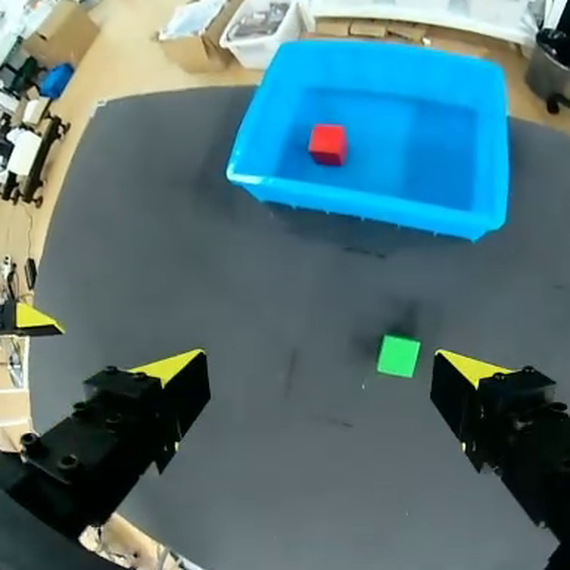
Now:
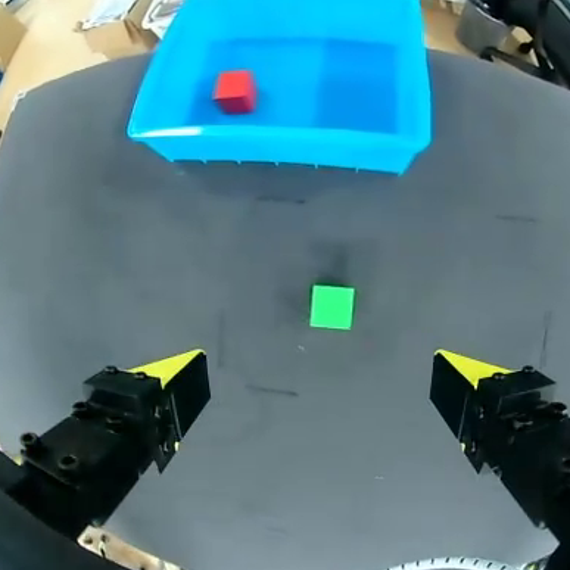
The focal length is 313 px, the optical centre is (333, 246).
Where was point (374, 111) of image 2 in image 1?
[455, 177]
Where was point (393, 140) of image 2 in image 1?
[472, 216]
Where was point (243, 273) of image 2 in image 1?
[321, 315]
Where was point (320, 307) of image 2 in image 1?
[388, 355]
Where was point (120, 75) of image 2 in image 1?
[205, 103]
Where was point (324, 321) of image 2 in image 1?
[390, 368]
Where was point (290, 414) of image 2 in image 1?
[342, 444]
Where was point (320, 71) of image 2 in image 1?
[407, 131]
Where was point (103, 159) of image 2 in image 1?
[190, 186]
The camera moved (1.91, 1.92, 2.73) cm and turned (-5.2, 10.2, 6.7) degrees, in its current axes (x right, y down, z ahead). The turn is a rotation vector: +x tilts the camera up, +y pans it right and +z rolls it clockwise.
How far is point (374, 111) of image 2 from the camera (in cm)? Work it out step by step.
Same point in image 1: (455, 177)
Lens distortion: too large to triangulate
Depth ≈ 26.1 cm
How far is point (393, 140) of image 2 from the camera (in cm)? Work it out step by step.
Same point in image 1: (472, 216)
Lens distortion: too large to triangulate
Depth ≈ 18.5 cm
